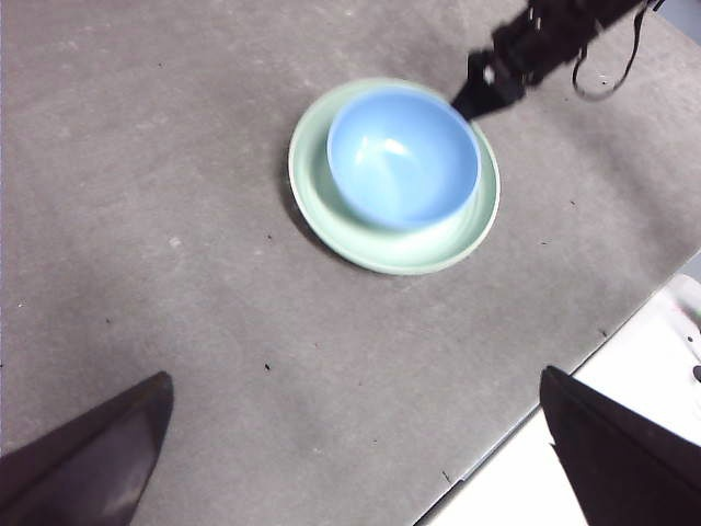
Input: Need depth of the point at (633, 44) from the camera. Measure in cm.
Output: I'd estimate 78.7 centimeters.
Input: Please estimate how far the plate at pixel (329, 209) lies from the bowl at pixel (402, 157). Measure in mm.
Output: Close to 106 millimeters.
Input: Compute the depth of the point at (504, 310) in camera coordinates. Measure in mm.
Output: About 465 millimeters from the camera.
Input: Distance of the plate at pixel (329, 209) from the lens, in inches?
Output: About 18.4 inches from the camera.
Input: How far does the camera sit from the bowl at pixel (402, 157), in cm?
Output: Depth: 51.5 centimeters.
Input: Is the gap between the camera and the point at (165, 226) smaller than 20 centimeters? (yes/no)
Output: no
